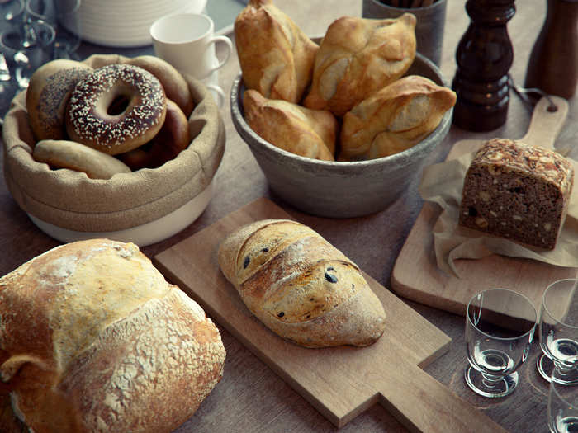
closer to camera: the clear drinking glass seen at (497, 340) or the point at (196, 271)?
clear drinking glass seen at (497, 340)
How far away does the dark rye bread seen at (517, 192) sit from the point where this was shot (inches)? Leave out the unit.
42.4
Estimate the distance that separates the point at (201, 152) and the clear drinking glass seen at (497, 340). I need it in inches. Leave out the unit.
15.3
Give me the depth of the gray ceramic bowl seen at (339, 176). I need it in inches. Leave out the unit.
42.0
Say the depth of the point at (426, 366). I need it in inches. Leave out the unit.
39.5
